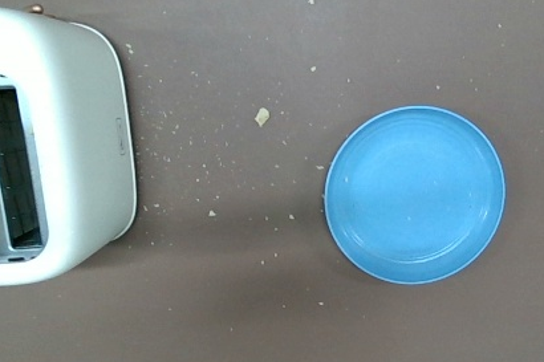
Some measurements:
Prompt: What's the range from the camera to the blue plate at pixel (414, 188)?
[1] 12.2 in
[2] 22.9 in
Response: [2] 22.9 in

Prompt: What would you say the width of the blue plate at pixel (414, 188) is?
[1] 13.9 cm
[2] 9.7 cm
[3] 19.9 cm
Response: [3] 19.9 cm

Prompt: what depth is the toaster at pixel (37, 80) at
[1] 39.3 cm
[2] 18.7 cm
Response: [1] 39.3 cm

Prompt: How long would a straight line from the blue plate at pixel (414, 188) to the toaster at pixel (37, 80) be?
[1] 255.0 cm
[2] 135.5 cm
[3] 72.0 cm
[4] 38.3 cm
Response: [4] 38.3 cm

